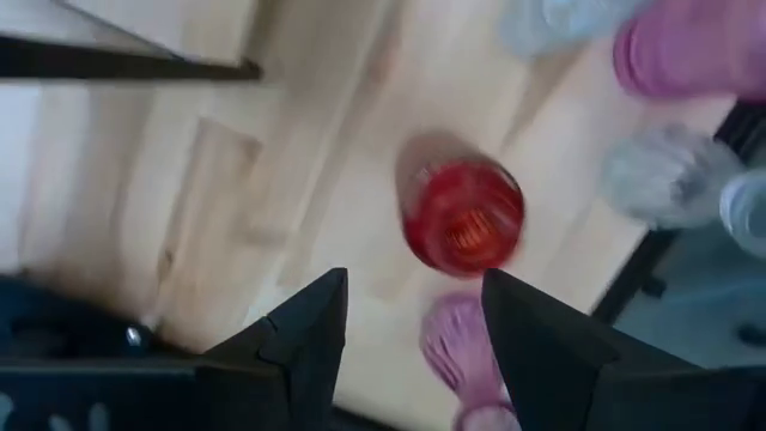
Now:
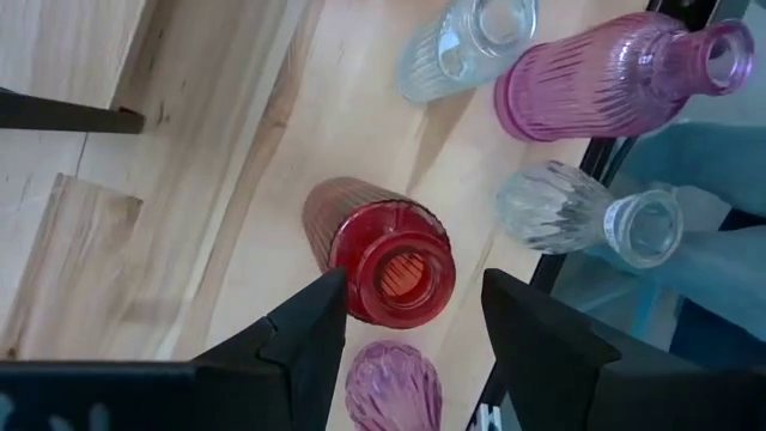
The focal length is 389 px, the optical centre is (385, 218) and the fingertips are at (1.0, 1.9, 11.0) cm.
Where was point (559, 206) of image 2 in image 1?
[673, 177]
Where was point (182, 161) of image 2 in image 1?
[294, 110]
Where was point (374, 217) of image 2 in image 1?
[452, 174]
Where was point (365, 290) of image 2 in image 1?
[436, 241]
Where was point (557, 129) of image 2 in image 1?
[684, 90]
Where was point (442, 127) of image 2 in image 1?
[545, 82]
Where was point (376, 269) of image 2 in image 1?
[448, 223]
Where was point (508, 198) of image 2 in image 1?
[613, 163]
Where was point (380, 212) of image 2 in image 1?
[459, 170]
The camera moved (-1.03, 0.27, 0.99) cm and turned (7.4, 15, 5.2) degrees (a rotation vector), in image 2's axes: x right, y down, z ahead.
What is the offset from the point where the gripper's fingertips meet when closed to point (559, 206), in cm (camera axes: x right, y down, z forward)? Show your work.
In image 1: (673, 177)
Lens distortion: small
Without the rotation = (673, 177) rotated by (-7.4, -15, -5.2) degrees = (535, 212)
Shift in x = 535 − 559 = -24 px
Pixels from centre = 535 − 385 = 150 px
Depth = (focal length × move right − pixels from centre × move ahead) ÷ shift = (389 × (-1.03) − 150 × 0.99) ÷ (-24) = (-400.67 − 148.5) ÷ (-24) = -549.17 ÷ (-24) = 22.9 cm
Right of the camera = (x − centre x) × depth ÷ focal length = (559 − 385) × 22.9 ÷ 389 = 10.2 cm
Down from the camera = (y − centre y) × depth ÷ focal length = (206 − 218) × 22.9 ÷ 389 = -0.7 cm
Offset = (right, down, depth) − fingertips = (10.2, -0.7, 22.9) − (1.0, 1.9, 11.0) = (9.2, -2.6, 11.9) cm
Between the fingers? no
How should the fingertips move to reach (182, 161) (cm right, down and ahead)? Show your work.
In image 1: (294, 110)
Lens distortion: small
Without the rotation = (294, 110) rotated by (-7.4, -15, -5.2) degrees = (173, 168)
Shift in x = 173 − 182 = -9 px, too small to triangulate
Depth by eye ≈ 22.7 cm
Right of the camera ≈ -12.0 cm
Down from the camera ≈ -3.4 cm
Offset = (right, down, depth) − fingertips = (-12.0, -3.4, 22.7) − (1.0, 1.9, 11.0) = (-13.0, -5.3, 11.7) cm
Between the fingers? no
